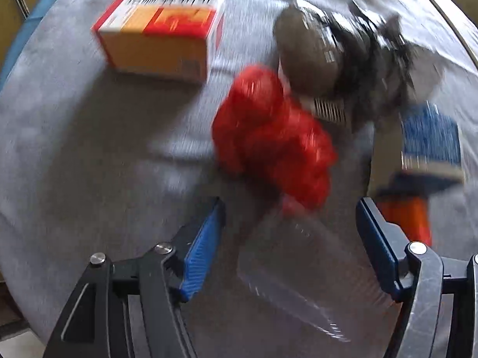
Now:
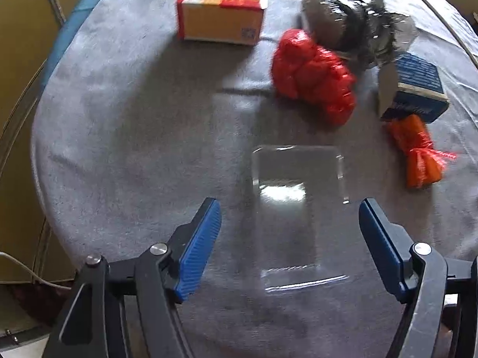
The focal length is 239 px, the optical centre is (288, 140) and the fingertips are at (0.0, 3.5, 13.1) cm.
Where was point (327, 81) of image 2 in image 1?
[287, 160]
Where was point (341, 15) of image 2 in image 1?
[334, 45]
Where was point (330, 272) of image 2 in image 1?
out of view
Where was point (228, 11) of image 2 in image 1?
[156, 39]
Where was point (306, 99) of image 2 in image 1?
[258, 178]
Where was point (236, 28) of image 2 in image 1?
[174, 59]
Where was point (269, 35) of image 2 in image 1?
[228, 64]
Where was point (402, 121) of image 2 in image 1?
[395, 206]
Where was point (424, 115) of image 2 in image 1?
[429, 189]
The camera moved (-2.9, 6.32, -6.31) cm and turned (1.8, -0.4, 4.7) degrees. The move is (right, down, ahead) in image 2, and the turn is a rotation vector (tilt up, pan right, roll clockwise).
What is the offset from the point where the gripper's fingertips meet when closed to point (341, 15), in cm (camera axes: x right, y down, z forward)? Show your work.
In image 1: (334, 45)
Lens distortion: too large to triangulate
Estimated depth ≈ 18.9 cm
Right of the camera ≈ 4.7 cm
Down from the camera ≈ -11.1 cm
Offset = (right, down, depth) − fingertips = (4.7, -11.1, 18.9) − (0.0, 3.5, 13.1) = (4.7, -14.6, 5.8) cm
Between the fingers? no
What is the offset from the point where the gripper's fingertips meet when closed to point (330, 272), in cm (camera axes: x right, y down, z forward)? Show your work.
In image 1: out of view, so can't triangulate
Estimated depth ≈ 15.4 cm
Right of the camera ≈ 3.1 cm
Down from the camera ≈ 9.8 cm
Offset = (right, down, depth) − fingertips = (3.1, 9.8, 15.4) − (0.0, 3.5, 13.1) = (3.1, 6.3, 2.3) cm
Between the fingers? no
